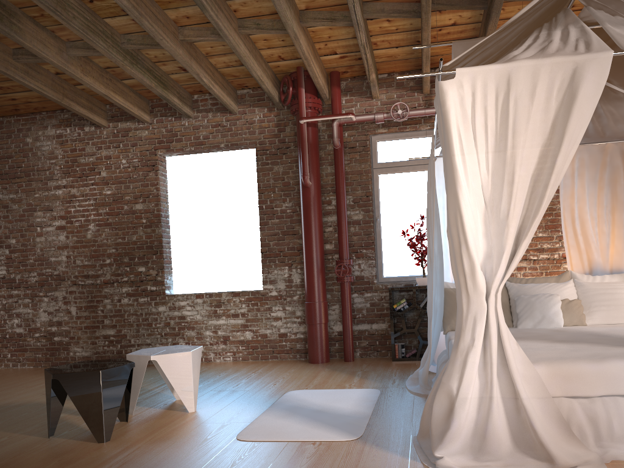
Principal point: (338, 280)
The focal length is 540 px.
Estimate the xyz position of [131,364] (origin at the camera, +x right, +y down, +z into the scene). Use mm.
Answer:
(-1478, 603, 3846)

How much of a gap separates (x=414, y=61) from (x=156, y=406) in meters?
4.53

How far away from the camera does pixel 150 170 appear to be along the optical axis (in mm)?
6869

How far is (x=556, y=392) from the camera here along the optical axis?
2.93 meters

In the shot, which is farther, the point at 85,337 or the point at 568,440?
the point at 85,337

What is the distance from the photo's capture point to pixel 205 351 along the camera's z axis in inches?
268

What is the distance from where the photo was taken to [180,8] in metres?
4.77

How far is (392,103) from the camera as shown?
6.37m

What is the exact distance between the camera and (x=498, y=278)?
2.83 metres

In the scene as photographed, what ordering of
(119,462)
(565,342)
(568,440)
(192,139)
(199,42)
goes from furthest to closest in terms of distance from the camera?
1. (192,139)
2. (199,42)
3. (565,342)
4. (119,462)
5. (568,440)

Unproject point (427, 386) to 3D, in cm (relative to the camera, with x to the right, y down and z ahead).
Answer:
(74, 88, 447)

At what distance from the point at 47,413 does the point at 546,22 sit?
166 inches

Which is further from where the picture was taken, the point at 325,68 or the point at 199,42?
the point at 325,68

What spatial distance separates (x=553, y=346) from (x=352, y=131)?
3.91 metres

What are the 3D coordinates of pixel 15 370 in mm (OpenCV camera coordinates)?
(-4237, 1177, 7054)

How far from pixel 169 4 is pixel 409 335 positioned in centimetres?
421

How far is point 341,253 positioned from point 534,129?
3.64 metres

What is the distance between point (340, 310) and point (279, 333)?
82cm

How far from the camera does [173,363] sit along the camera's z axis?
13.9 ft

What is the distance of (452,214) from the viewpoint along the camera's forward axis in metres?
2.90

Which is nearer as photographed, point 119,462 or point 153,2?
point 119,462

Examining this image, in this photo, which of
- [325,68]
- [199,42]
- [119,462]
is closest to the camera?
[119,462]

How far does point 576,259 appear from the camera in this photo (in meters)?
4.90
